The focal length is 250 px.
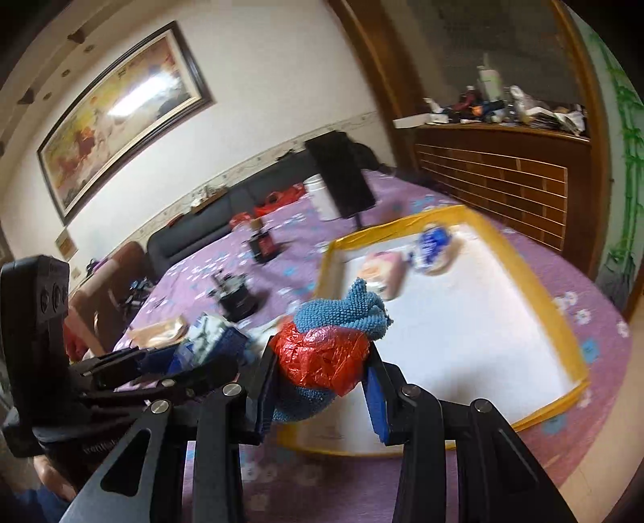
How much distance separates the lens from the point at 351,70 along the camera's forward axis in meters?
1.426

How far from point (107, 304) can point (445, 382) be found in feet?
5.833

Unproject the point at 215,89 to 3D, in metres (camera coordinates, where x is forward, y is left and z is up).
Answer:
(1.336, 0.768, 1.414)

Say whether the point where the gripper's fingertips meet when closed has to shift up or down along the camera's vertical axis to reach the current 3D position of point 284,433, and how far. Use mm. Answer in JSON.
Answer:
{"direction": "down", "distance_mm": 81}

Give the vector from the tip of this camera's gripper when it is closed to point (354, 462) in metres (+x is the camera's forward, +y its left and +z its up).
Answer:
(0.023, -0.028, -0.108)

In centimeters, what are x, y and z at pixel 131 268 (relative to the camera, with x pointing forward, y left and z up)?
(149.7, 142.8, 7.0)

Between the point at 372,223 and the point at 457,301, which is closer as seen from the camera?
the point at 457,301

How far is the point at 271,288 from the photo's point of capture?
42.1cm

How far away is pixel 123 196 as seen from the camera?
1.538 metres

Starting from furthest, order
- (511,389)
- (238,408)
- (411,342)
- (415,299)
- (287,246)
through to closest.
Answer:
(287,246), (415,299), (411,342), (511,389), (238,408)

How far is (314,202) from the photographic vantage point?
0.574 metres

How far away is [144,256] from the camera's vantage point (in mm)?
1693

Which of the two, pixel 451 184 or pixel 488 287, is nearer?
pixel 488 287

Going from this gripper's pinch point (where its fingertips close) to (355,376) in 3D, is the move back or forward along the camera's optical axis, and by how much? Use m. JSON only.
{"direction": "back", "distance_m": 0.035}

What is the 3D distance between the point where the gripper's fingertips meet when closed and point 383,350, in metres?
0.130

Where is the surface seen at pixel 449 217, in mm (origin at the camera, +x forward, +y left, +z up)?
(336, -204, 94)

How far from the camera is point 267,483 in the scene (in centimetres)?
15.4

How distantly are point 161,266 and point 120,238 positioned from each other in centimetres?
64.3

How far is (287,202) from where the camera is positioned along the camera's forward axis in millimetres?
1314

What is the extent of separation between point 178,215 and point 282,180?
34.22 inches

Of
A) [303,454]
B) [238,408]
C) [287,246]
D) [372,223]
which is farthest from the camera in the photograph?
[287,246]

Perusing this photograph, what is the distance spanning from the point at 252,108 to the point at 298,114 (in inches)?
13.80

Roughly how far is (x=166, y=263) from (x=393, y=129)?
75.39 inches

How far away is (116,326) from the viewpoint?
46.72 inches

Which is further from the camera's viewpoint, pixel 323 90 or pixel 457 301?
pixel 323 90

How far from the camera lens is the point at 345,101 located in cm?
156.2

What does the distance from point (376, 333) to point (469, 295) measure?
0.629 ft
